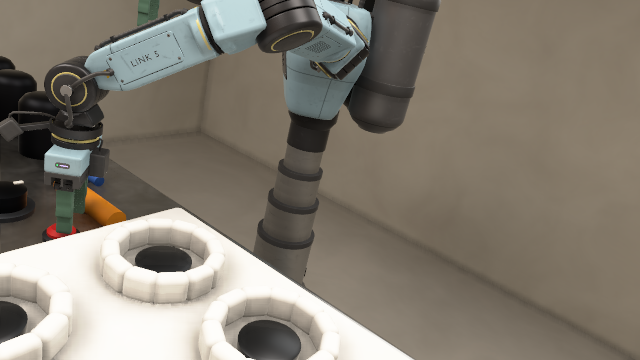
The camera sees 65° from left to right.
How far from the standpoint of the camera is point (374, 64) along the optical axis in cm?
114.8

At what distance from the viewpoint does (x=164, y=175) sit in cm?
305.5

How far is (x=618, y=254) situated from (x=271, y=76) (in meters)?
2.26

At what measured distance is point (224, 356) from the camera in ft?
1.64

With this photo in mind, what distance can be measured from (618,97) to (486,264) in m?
1.04

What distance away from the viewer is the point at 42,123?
706 millimetres

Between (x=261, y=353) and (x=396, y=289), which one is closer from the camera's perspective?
(x=261, y=353)

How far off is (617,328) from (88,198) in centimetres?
246.5

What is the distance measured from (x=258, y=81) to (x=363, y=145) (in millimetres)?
930

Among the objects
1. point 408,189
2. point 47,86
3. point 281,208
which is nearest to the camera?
point 47,86

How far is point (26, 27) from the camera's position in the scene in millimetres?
2662

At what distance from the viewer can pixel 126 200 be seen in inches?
36.46

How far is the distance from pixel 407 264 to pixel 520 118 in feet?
3.10

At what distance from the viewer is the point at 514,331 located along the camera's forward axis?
7.744ft

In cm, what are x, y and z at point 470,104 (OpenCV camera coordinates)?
(78.1, -39.2, 263.0)

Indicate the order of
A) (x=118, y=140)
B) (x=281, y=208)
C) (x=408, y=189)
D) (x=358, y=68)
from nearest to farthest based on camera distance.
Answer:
1. (x=358, y=68)
2. (x=281, y=208)
3. (x=408, y=189)
4. (x=118, y=140)

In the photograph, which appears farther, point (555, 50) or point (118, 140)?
point (118, 140)

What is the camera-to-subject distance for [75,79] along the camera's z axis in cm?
66.5

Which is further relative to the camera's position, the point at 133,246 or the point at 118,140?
the point at 118,140

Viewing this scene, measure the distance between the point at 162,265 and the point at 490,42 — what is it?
2.29m

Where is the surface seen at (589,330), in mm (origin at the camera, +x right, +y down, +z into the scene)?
(1315, 734, 2471)

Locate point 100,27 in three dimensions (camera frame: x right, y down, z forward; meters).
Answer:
(-1.290, -0.896, 2.977)

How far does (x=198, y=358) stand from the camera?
537mm
